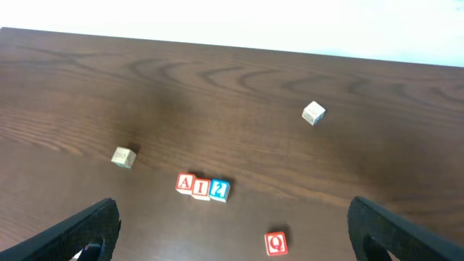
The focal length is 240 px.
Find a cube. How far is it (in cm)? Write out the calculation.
Pixel: (274, 238)
Endpoints: (266, 245), (285, 242)
Size in the image = sqrt((285 - 266)**2 + (245 - 242)**2) = 19 px
Real size ~ 3.0 cm
Distance = focal length * real size / size in the image = 240 * 3.0 / 19 = 37.9 cm
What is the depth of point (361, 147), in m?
0.447
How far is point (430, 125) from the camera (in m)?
0.454
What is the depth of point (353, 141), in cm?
45.4
